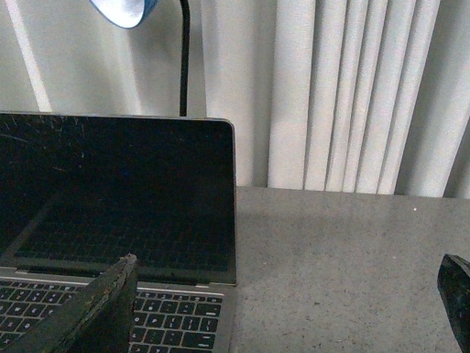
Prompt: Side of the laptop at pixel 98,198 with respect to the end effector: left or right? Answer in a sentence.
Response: With the gripper as reference, the laptop at pixel 98,198 sits to the left.

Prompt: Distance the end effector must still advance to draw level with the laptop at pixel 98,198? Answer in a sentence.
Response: In the gripper's forward direction, the gap from the tips to the laptop at pixel 98,198 measures 0.227 m.

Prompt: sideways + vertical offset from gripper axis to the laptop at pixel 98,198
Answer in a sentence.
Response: The in-plane displacement from the gripper axis to the laptop at pixel 98,198 amounts to 0.161 m left and 0.122 m down.

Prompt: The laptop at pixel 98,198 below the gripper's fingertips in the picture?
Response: No.

